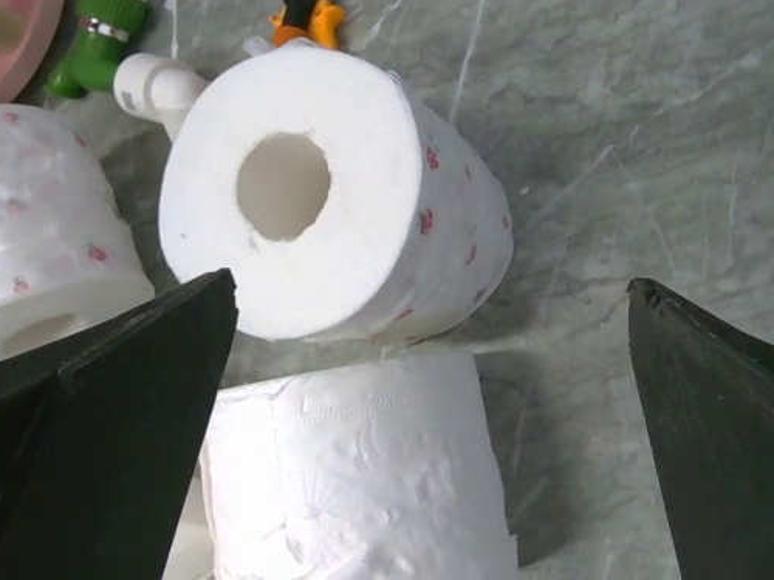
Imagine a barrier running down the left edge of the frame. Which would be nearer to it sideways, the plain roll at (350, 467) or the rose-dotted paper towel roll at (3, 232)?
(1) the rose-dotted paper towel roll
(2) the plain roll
1
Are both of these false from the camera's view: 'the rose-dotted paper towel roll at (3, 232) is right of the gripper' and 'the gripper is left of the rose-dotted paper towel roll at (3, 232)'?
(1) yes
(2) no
1
